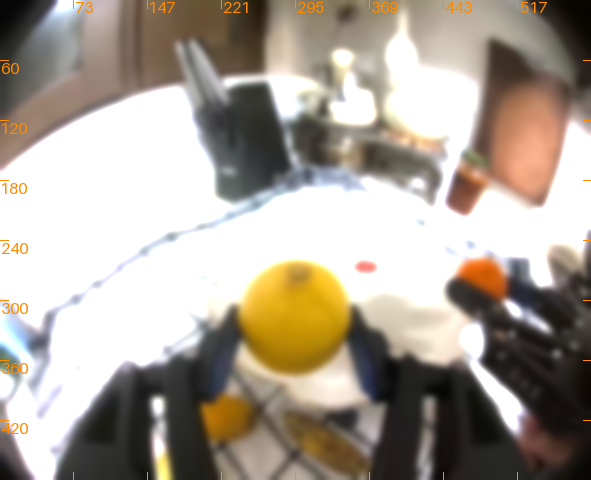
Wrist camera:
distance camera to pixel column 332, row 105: 425 millimetres
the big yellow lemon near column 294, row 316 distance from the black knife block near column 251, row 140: 363 millimetres
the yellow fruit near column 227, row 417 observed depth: 145 millimetres
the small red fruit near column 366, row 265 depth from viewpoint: 285 millimetres
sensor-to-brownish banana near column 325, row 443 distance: 133 millimetres
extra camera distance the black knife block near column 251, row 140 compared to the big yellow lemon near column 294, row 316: 280 millimetres
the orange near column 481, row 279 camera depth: 116 millimetres
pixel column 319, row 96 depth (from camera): 393 millimetres
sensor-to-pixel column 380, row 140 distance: 414 millimetres
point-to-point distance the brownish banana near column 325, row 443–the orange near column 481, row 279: 171 millimetres
